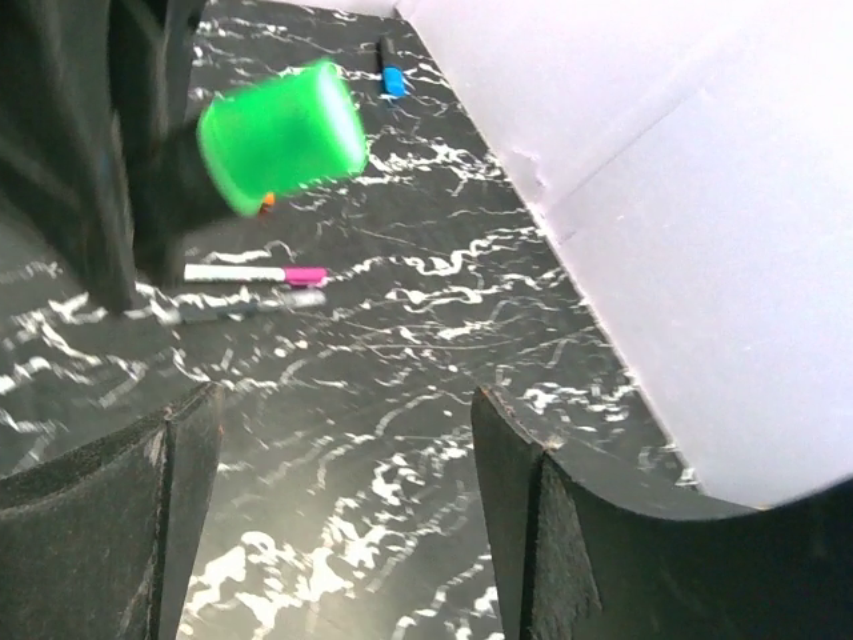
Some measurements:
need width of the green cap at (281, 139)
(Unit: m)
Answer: 0.025m
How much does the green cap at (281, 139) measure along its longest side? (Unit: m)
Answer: 0.039m
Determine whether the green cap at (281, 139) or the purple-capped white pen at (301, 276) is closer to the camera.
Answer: The green cap
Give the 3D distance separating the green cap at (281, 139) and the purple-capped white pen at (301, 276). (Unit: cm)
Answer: 38.0cm
